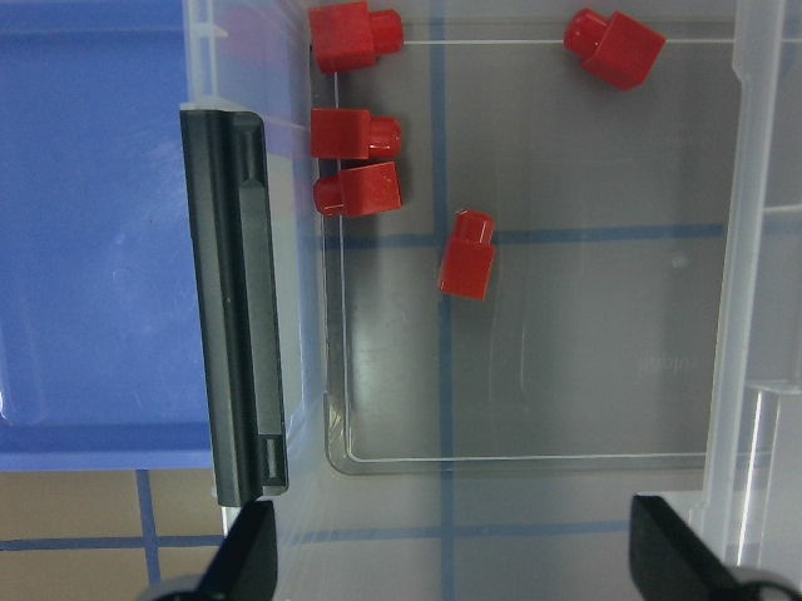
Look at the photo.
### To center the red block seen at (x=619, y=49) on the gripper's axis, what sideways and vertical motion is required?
120 mm to the right and 192 mm up

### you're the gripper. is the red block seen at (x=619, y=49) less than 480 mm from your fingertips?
yes

